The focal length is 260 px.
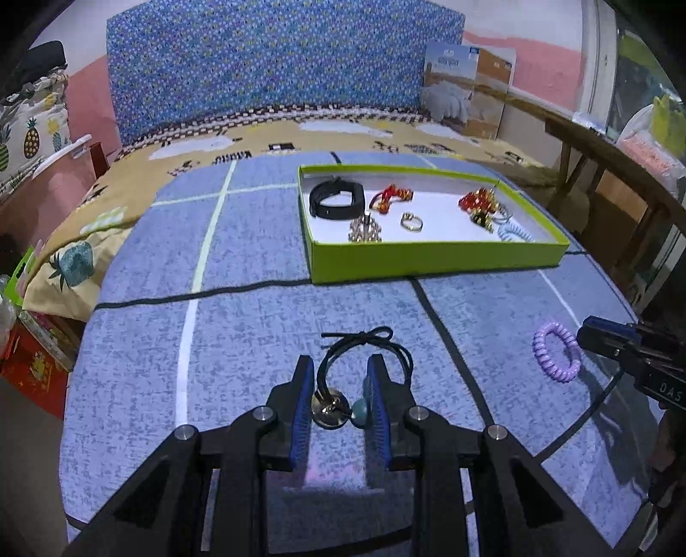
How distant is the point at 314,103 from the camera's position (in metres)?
1.104

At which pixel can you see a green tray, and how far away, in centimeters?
(428, 256), 17.8 centimeters

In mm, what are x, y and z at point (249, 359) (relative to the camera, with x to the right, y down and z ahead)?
(-50, 36, 138)

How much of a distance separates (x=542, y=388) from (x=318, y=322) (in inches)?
6.21

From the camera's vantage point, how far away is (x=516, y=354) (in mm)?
148

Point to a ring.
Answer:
(412, 223)

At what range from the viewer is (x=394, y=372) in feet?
0.451

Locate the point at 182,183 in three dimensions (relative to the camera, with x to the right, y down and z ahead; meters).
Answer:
(-0.221, -0.157, 0.302)

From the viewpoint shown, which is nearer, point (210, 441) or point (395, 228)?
point (210, 441)

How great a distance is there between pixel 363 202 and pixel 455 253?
0.101m

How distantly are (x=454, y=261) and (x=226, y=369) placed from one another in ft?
0.565

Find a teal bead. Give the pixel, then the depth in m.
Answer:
(359, 413), 0.117 m

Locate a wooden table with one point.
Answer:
(600,141)

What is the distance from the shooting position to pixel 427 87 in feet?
3.562

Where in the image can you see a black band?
[336,199]

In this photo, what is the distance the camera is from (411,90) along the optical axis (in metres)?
1.151

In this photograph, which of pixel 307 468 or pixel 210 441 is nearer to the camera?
pixel 210 441

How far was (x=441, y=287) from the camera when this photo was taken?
185mm

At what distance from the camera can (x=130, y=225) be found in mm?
359

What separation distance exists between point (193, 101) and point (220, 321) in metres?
1.350

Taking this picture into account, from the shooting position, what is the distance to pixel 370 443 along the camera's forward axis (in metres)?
0.111

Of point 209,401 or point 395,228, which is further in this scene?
point 395,228
